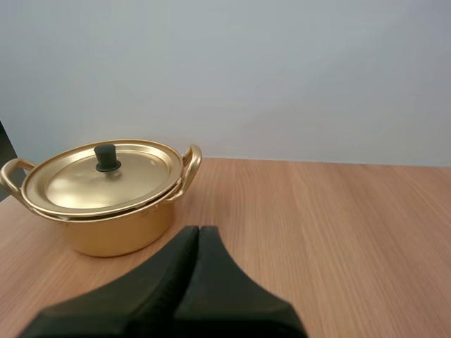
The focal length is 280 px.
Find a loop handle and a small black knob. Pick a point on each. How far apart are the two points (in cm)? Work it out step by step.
Loop handle: at (192, 162), depth ~ 30.2 cm
Small black knob: at (106, 157), depth ~ 29.1 cm
Difference in the image plane ~ 8.9 cm
Depth difference = 30.2 - 29.1 = 1.1 cm
Straight-line distance = sqrt(difference in the image plane**2 + depth difference**2) = sqrt(8.9**2 + 1.1**2) = 9.0 cm
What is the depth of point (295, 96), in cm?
44.1
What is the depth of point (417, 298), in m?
0.249
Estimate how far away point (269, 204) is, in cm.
37.5
